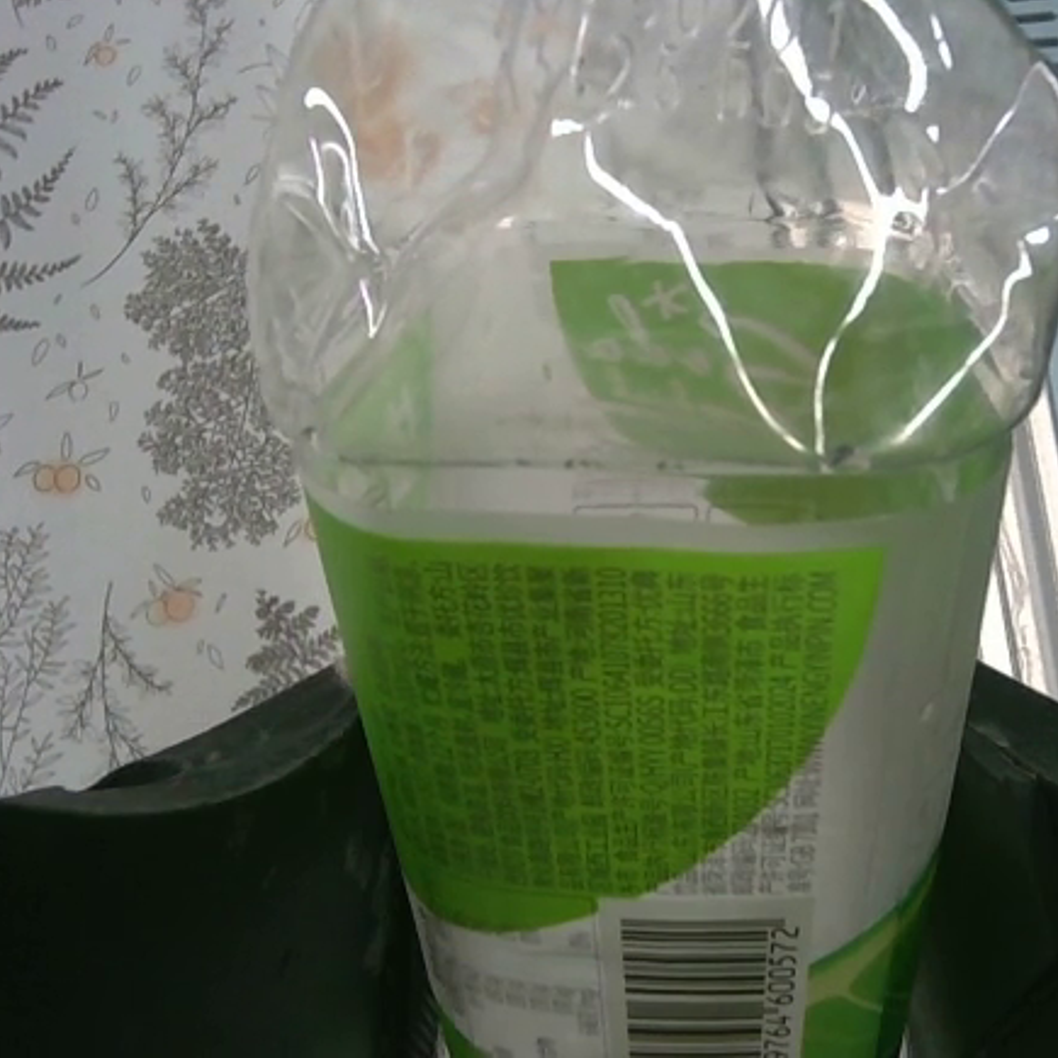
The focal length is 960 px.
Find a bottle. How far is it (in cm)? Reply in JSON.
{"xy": [682, 723], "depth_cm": 6.6}
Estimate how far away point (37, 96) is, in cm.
35.6
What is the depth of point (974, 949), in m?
0.08
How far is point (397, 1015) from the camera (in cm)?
9.6
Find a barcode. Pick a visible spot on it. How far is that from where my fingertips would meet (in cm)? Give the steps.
Where the fingertips would meet: at (667, 596), depth ≈ 14.9 cm
Barcode: at (708, 986), depth ≈ 7.9 cm
Ahead = object depth − fingertip depth = 7.9 − 14.9 = -7.0 cm
Right of the fingertips ≈ 0.3 cm
Down from the fingertips ≈ 2.4 cm
Straight-line distance = √(ahead² + right² + down²) = √((-7.0)² + 0.3² + 2.4²) = 7.4 cm
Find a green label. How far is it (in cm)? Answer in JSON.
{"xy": [584, 716], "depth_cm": 6.6}
